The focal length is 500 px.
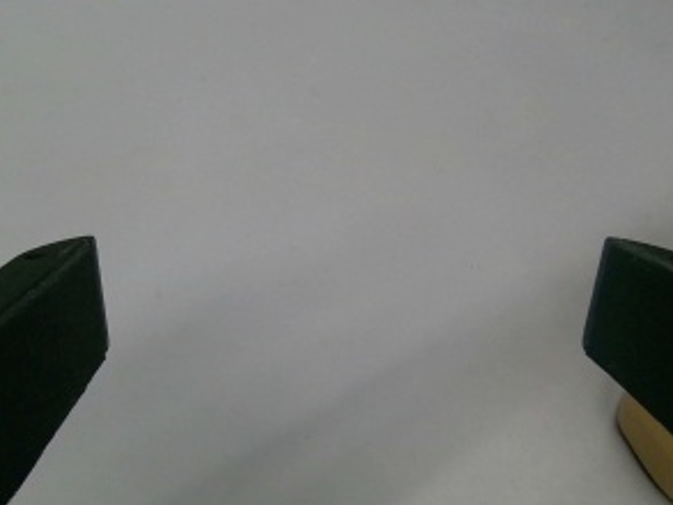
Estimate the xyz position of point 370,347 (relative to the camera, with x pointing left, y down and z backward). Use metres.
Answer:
(-0.013, 0.038, -0.198)

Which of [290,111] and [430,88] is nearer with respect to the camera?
[290,111]

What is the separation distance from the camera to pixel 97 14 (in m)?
0.287

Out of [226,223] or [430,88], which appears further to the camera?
[430,88]

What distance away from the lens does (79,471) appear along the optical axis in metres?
0.151

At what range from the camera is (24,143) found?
219 millimetres

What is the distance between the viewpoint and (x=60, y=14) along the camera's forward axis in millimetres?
279

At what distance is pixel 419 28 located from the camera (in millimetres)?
351

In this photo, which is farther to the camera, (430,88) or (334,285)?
(430,88)

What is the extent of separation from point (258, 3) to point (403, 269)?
8.61 inches

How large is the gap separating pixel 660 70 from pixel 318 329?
1.184ft

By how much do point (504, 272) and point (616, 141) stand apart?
0.152 meters

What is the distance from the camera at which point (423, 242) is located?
236 mm

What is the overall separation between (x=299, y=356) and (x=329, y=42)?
21.7 cm

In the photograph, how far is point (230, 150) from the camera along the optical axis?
0.245 metres

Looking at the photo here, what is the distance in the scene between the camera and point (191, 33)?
295 mm

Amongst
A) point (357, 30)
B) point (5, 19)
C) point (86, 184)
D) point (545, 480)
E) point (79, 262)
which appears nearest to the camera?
point (79, 262)

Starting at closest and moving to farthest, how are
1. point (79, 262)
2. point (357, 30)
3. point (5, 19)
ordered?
point (79, 262) → point (5, 19) → point (357, 30)

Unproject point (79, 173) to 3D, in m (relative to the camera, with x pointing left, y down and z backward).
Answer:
(0.115, -0.035, -0.217)

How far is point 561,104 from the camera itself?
0.332 meters

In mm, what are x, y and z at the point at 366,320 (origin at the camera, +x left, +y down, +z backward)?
(-12, 28, -205)

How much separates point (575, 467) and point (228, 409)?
130 millimetres

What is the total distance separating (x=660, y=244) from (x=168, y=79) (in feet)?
0.912
